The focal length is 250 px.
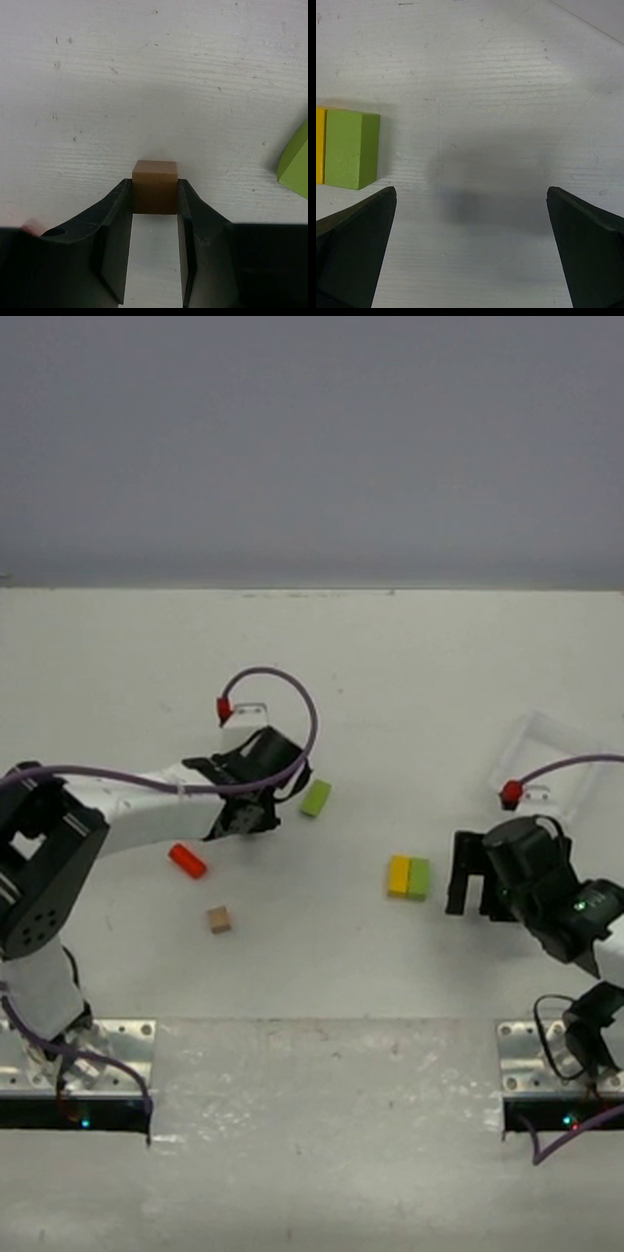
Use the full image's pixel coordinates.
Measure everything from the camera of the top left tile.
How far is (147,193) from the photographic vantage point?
0.14 meters

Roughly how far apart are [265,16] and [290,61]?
29 millimetres

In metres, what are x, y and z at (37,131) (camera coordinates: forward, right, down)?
(0.160, -0.074, -0.014)

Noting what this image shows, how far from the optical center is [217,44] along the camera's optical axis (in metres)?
0.14

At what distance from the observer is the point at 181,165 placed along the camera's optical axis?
0.519ft

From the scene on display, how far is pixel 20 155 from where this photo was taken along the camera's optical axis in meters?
0.17

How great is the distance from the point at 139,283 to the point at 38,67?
0.522 feet

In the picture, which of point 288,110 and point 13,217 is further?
point 13,217

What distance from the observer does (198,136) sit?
15.4 centimetres

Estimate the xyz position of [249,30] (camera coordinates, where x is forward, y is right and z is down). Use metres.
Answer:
(0.139, 0.054, -0.070)

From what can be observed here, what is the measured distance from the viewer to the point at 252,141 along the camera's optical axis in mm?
152

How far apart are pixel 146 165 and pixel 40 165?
7.1cm

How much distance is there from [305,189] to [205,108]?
75 mm

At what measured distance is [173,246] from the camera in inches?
6.74

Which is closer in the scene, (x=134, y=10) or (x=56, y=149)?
(x=134, y=10)

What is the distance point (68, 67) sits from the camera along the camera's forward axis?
0.15 metres

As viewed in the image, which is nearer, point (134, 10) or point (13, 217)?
point (134, 10)
